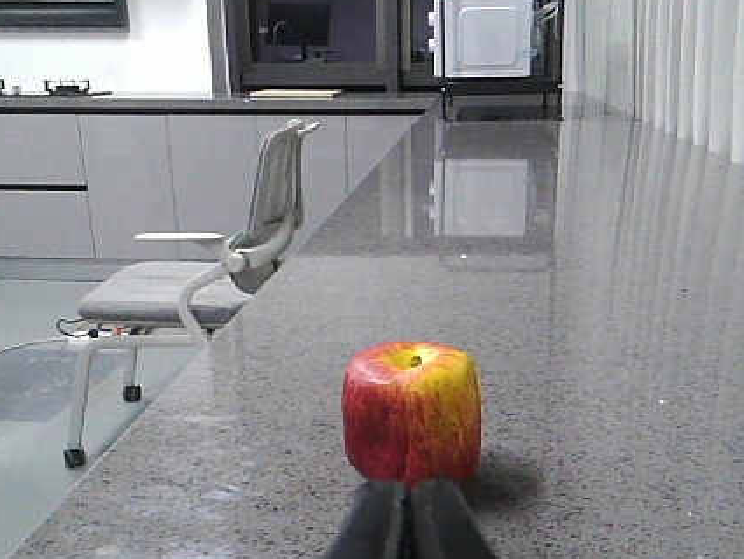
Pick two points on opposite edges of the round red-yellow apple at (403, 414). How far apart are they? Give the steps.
Real size ~ 6.4 cm
Opposite edges: (342, 414), (482, 414)
Size in the image = 482 - 342 = 140 px
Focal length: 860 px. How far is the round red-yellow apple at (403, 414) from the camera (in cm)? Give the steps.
Depth = focal length * real size / size in the image = 860 * 6.4 / 140 = 39.3 cm
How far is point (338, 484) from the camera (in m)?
0.417
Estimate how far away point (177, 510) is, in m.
0.395
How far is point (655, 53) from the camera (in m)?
2.339
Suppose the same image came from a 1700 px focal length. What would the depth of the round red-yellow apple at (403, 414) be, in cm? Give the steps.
Depth = focal length * real size / size in the image = 1700 * 6.4 / 140 = 77.7 cm
